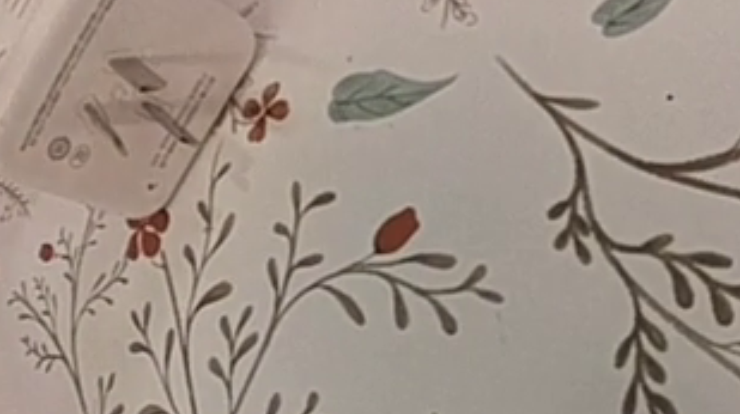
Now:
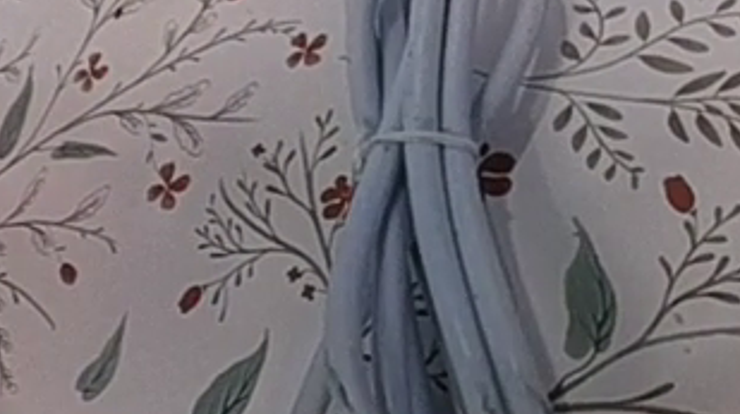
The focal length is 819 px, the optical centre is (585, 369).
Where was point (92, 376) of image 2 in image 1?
[626, 5]
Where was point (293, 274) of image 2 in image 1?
out of view
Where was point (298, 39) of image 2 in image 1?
out of view
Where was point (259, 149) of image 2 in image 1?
out of view
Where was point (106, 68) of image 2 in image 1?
out of view
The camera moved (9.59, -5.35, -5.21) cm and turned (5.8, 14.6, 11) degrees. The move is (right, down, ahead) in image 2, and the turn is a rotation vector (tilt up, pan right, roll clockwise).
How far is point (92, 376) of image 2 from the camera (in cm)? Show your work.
In image 1: (626, 5)
Lens distortion: too large to triangulate
Estimated depth ≈ 20.1 cm
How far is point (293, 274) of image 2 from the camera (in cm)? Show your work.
In image 1: out of view, so can't triangulate
Estimated depth ≈ 19.6 cm
